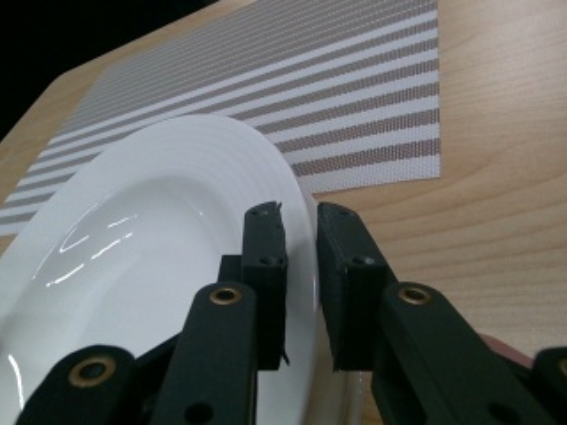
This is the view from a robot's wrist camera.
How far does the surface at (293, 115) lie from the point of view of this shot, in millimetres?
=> Maybe 268 millimetres.
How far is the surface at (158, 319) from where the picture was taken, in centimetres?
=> I'd say 18 centimetres.
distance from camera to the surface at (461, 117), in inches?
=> It's roughly 8 inches from the lens.
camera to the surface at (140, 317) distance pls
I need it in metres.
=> 0.19 metres from the camera.
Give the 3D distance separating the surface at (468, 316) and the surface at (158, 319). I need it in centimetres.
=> Roughly 13 centimetres in a straight line.
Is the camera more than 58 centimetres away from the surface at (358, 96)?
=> Nope.
